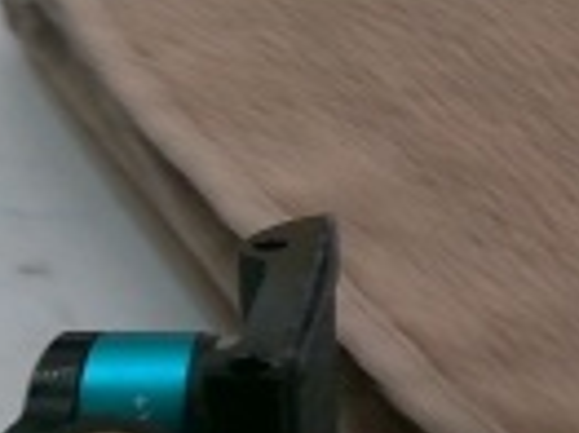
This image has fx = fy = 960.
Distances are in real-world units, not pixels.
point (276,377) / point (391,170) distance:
96mm
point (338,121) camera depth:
171mm
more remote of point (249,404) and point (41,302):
Point (41,302)
